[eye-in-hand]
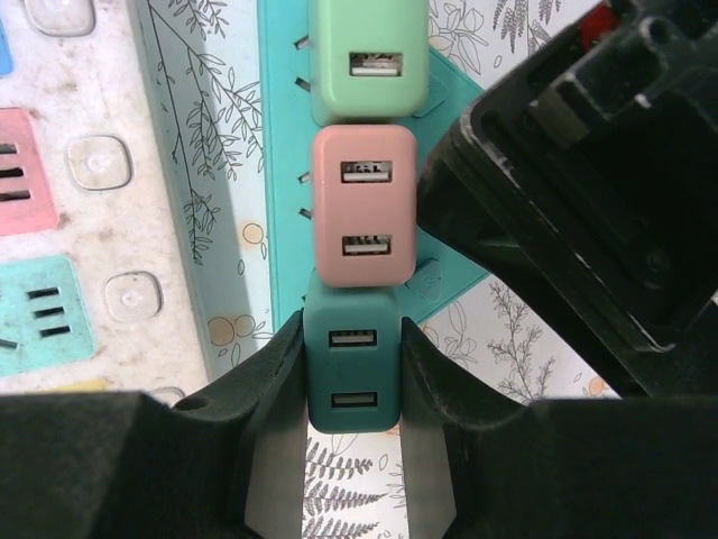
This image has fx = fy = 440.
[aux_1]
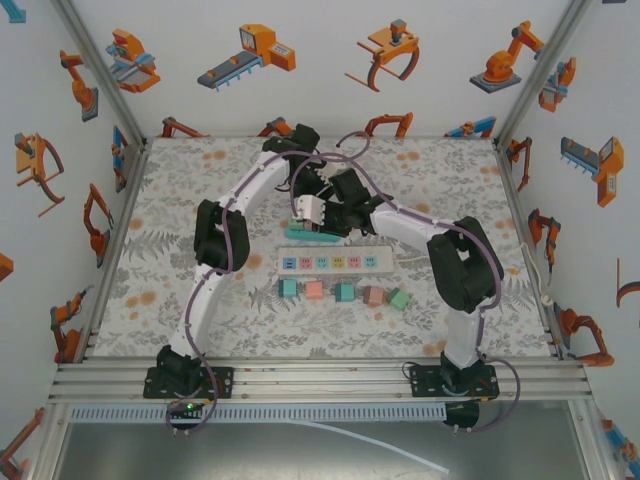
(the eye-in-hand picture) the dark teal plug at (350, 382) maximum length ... 1.6 inches.
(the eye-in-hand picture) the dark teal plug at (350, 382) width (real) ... 1.0 inches.
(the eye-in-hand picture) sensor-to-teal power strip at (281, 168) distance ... 5.7 inches.
